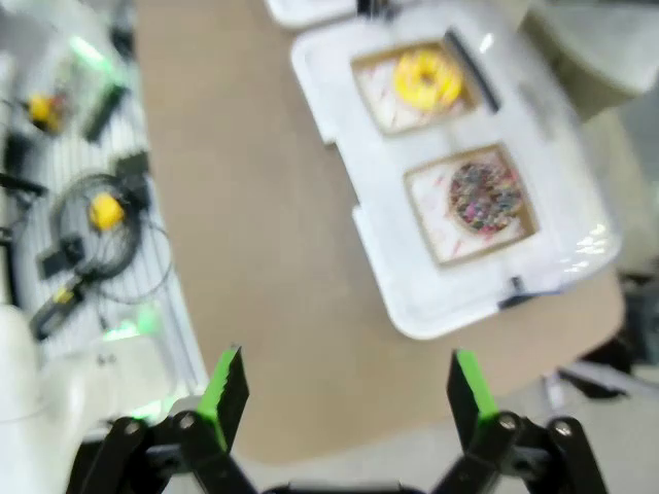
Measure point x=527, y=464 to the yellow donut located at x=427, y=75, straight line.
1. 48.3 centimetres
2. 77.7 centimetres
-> 1
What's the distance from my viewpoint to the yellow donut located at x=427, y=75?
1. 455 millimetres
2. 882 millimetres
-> 1
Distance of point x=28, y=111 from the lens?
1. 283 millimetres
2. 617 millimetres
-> 2
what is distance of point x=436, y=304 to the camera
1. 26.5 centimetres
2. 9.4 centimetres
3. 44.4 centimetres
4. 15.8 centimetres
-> 3
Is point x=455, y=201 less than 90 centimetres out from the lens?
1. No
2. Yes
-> 2
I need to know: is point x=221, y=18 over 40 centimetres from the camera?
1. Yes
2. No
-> 1
